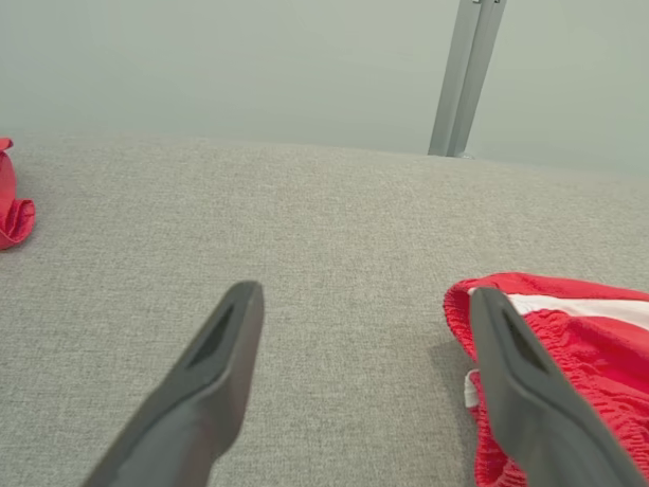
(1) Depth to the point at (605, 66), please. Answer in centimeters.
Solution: The point at (605, 66) sits about 74.5 centimeters away.
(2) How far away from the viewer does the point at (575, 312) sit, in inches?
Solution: Around 8.9 inches.
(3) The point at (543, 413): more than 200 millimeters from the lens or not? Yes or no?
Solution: No.
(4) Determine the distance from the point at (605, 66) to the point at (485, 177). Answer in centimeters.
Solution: 44.7 centimeters
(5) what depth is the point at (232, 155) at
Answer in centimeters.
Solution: Estimated at 43.0 centimeters.
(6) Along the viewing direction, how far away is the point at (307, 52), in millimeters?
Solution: I'd say 706 millimeters.
